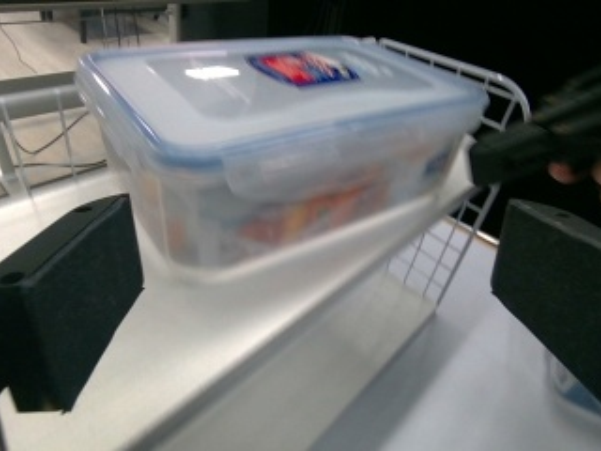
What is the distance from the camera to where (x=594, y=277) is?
0.074 m

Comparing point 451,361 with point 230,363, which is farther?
point 451,361

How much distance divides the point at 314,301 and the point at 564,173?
6.84 inches

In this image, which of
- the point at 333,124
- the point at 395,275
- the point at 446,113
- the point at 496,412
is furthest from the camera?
the point at 395,275

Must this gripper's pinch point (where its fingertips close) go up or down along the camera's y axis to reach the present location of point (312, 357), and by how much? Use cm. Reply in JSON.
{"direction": "down", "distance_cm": 12.0}

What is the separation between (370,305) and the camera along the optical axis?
43.6 centimetres

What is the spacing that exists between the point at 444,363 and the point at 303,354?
0.146m

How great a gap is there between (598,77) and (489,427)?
11.49 inches

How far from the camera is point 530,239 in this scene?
8.8cm

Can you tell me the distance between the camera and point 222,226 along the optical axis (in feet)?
0.597

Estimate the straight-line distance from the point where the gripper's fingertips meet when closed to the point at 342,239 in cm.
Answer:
12.3

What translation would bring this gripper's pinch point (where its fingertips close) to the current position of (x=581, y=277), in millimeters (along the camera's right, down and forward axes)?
(45, 8, -35)

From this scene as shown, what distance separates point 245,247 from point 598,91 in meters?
0.221

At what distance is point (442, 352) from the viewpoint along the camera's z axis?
42.0 cm

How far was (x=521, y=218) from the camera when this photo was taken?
0.298ft

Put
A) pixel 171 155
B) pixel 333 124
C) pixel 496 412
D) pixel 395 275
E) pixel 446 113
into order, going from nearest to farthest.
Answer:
pixel 171 155 → pixel 333 124 → pixel 446 113 → pixel 496 412 → pixel 395 275

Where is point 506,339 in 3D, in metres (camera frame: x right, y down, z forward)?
(0.223, 0.123, 0.446)

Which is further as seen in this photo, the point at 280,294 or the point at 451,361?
the point at 451,361

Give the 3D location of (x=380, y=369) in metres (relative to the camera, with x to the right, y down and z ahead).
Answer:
(0.073, 0.133, 0.377)

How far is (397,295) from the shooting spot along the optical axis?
1.482 feet

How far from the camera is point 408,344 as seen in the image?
16.42 inches

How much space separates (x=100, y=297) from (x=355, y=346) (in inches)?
13.42

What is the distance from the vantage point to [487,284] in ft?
1.670

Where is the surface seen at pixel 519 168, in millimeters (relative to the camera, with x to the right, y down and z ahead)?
(123, -32, 232)

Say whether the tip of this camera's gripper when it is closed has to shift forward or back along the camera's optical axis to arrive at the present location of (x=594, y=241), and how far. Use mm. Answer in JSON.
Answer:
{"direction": "back", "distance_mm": 37}

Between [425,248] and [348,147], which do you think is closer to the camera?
[348,147]
